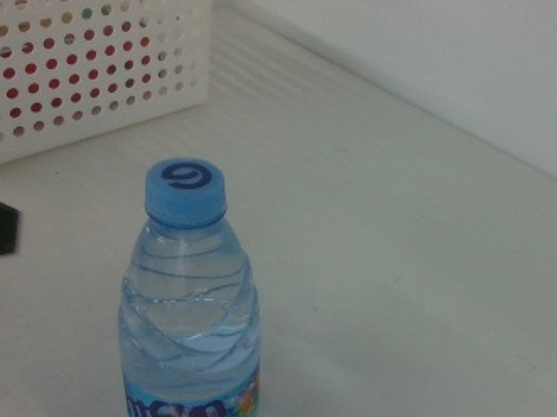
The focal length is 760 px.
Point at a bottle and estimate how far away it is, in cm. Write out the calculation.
Pixel: (189, 304)
Endpoints: (118, 314), (257, 314)
Span in pixels = 257 − 118 = 139 px
Actual span ≈ 5.8 cm
Depth = focal length × actual span ÷ span in pixels = 760 × 5.8 ÷ 139 = 31.7 cm
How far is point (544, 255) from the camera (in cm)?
58.9
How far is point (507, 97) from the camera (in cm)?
67.8
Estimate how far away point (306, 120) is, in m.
0.705
